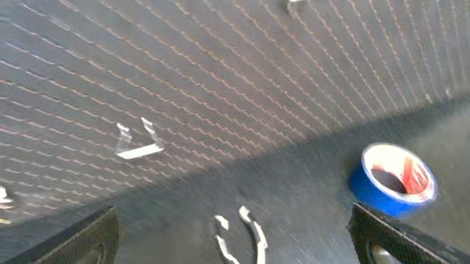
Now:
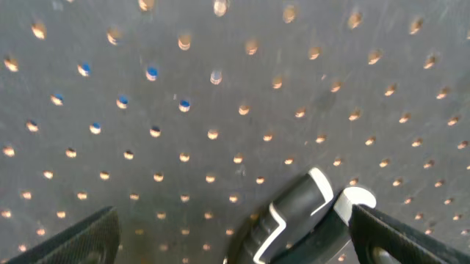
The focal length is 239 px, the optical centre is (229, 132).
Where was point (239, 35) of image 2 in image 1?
out of view
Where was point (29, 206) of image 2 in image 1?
[14, 111]
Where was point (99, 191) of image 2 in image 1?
[49, 94]
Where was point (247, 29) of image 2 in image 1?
out of view
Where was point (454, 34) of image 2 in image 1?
out of view
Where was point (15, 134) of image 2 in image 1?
out of view
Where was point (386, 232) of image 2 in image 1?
on the gripper
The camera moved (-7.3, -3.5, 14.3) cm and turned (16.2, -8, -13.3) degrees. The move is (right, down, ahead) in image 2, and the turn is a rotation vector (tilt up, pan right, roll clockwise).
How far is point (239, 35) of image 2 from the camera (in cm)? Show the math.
Same point in image 1: out of view, so can't triangulate
Depth ≈ 9.3 cm
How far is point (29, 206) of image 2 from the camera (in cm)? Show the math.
Same point in image 1: (14, 111)
Lens distortion: small
Without the rotation = (14, 111) rotated by (-16.2, 8, 13.3) degrees = (71, 137)
Parallax in y = 137 − 206 = -69 px
Pixels from centre = 137 − 132 = 5 px
Depth = (focal length × move down − pixels from centre × move ahead) / parallax = (239 × (-3.5) − 5 × 14.3) / (-69) = (-836.5 − 71.5) / (-69) = -908 / (-69) = 13.2 cm
